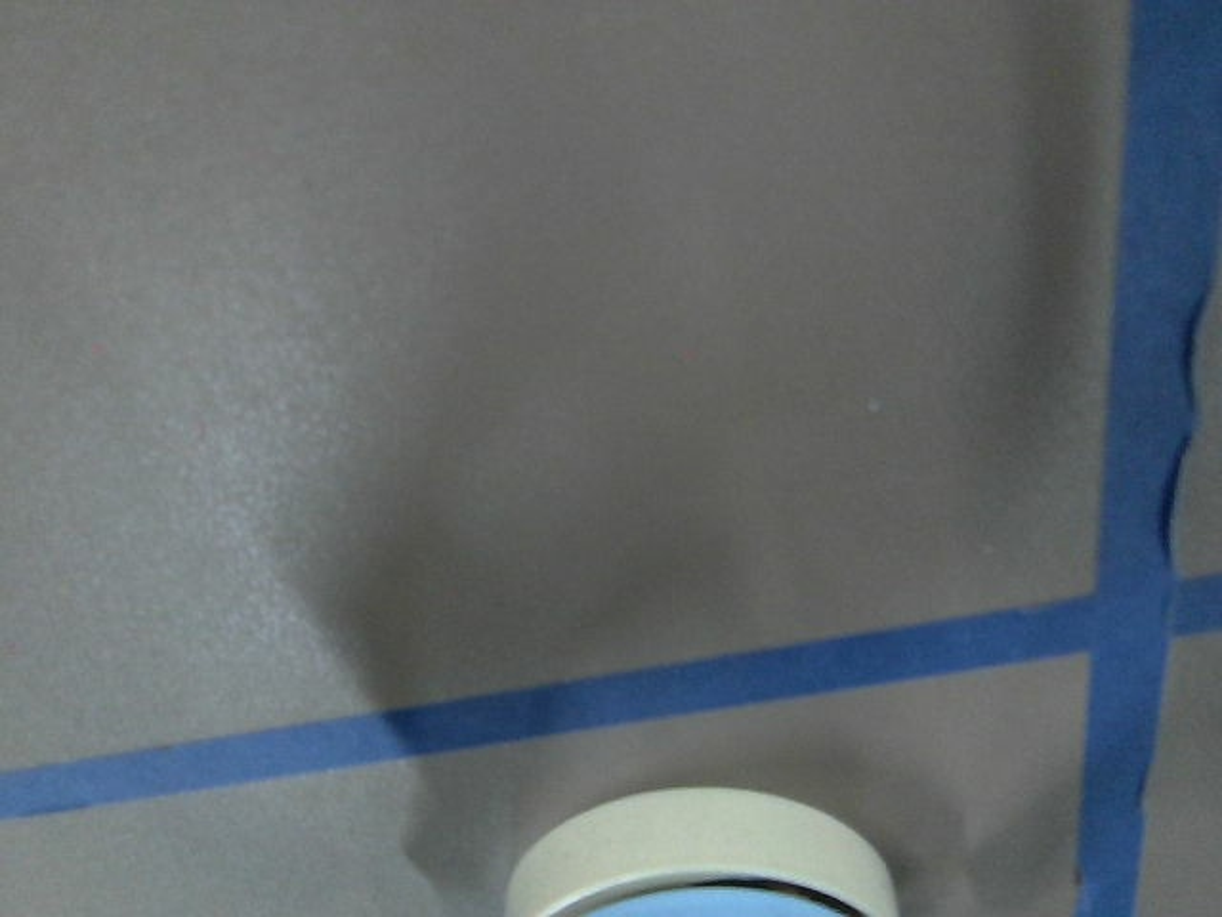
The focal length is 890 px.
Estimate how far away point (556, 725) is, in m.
0.146
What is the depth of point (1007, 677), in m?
0.139
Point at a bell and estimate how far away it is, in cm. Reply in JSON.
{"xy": [699, 872], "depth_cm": 13.4}
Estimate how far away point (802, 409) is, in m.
0.113
